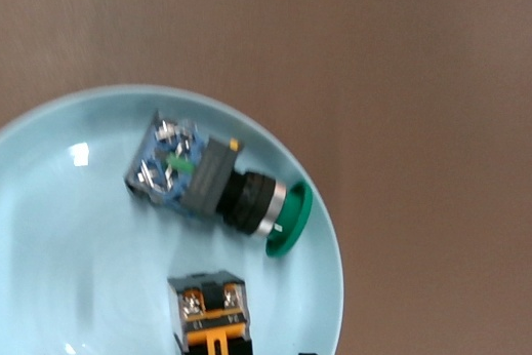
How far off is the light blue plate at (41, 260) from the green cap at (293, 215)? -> 0.115 metres
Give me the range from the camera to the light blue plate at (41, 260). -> 0.178 metres
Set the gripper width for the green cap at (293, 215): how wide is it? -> 0.012 metres
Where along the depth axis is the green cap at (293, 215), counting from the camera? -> 0.177 metres
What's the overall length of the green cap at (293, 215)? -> 0.035 metres
